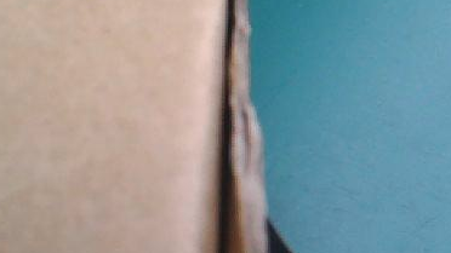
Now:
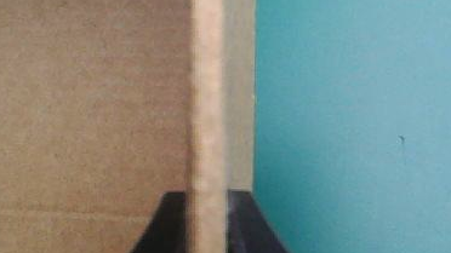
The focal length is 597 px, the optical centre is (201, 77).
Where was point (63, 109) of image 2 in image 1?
out of view
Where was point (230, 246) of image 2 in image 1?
on the gripper
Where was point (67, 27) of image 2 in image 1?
out of view
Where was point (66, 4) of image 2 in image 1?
out of view
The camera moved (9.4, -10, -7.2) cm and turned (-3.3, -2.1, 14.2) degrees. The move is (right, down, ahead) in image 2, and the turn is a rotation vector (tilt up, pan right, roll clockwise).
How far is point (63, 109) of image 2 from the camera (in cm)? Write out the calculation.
Match in image 1: out of view, so can't triangulate
Depth by eye: about 17.0 cm
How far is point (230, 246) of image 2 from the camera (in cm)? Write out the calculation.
Match in image 1: it moves with the camera, so can't triangulate
Depth by eye: about 9.5 cm
